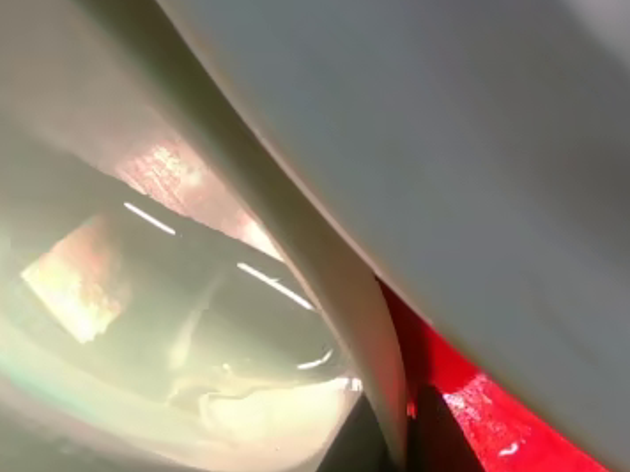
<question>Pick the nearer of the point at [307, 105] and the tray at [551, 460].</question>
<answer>the point at [307, 105]</answer>
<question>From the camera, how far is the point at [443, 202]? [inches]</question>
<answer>about 3.0 in</answer>
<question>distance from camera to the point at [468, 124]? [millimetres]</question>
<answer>about 70 mm</answer>
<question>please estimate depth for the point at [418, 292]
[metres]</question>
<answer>about 0.084 m</answer>
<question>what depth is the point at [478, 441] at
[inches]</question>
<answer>about 4.3 in</answer>
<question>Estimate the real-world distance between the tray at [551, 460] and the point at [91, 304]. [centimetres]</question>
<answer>about 10.5 cm</answer>
